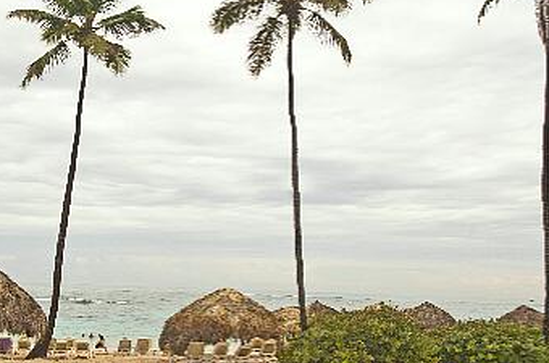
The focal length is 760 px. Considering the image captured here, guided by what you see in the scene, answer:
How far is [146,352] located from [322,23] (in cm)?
1439

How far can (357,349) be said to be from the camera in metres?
19.5

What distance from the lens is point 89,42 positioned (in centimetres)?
2336

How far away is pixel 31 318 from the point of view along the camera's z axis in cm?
1971

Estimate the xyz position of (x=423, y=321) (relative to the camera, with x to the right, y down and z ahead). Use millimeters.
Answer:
(5861, 5546, 30501)

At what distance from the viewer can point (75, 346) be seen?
28.6 m

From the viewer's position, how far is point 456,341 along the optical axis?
22.0 m

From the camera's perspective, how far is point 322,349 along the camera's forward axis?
1988 centimetres

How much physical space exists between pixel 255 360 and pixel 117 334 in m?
49.2

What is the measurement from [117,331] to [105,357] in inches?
1963

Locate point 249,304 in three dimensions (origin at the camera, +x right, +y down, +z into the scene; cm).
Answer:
(-82, 396, 2461)

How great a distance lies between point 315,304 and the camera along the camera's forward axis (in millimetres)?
33748

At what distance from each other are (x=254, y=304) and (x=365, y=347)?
5.97 meters

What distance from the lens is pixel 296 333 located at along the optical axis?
21972mm

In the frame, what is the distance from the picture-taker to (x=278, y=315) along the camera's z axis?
2799cm

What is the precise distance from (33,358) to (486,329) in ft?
44.1

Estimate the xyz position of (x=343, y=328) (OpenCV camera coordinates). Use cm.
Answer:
(182, 393, 2050)

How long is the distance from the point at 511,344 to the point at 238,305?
26.7 ft
